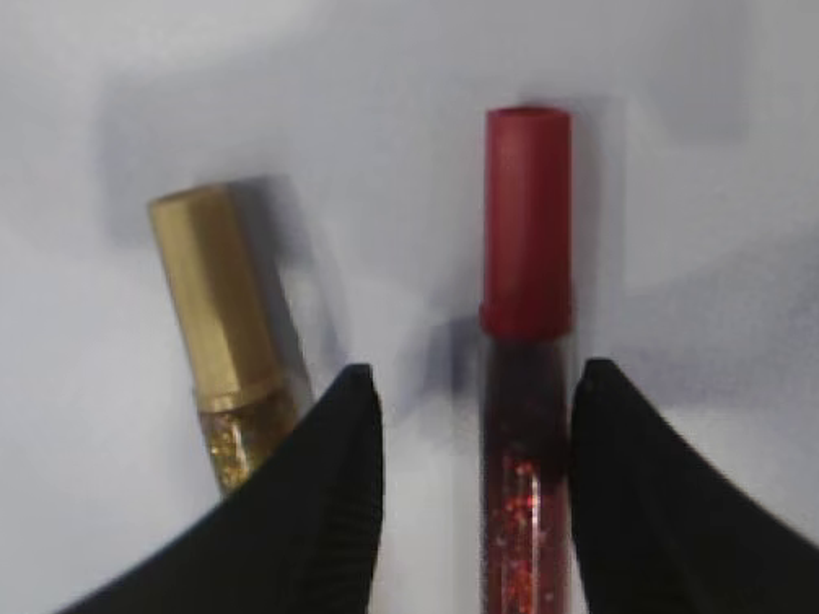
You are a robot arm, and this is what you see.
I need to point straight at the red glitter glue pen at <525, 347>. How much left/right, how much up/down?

It needs 0.7cm to the right and 1.0cm up.

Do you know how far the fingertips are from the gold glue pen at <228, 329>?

About 3.7cm from the gold glue pen at <228, 329>.

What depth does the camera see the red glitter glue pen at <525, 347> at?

I'd say 11.2cm.

